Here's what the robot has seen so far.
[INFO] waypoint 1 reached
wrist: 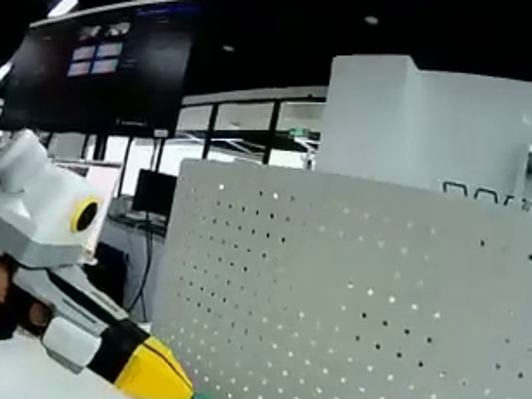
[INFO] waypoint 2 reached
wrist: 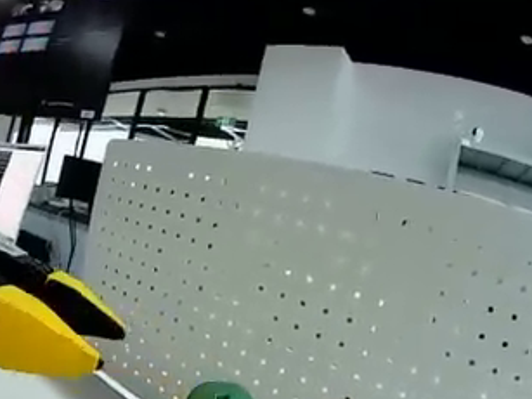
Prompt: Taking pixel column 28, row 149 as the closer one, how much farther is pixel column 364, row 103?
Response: The gap is 218.7 cm.

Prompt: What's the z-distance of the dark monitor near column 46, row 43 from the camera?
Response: Around 64.9 cm.

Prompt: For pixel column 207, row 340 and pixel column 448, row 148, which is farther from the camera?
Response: Probably pixel column 448, row 148.

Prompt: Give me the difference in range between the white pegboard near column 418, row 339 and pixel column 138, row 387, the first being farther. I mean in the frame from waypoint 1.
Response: Just about 14.3 cm.

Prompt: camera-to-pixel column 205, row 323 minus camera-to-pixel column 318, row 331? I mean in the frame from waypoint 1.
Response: Roughly 11.7 cm.

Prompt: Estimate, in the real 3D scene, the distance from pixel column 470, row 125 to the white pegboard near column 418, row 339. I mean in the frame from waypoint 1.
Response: Around 274.7 cm.

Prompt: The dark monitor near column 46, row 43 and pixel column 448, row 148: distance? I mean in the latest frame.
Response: Just about 266.9 cm.

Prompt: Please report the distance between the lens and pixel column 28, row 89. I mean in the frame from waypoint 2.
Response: Roughly 64.5 cm from the viewpoint.

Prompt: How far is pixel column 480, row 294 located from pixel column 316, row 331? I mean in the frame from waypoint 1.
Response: Somewhere around 19.2 cm.

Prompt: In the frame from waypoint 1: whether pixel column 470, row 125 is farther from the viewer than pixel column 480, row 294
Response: yes

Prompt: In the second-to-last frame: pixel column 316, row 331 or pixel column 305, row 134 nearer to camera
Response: That would be pixel column 316, row 331.

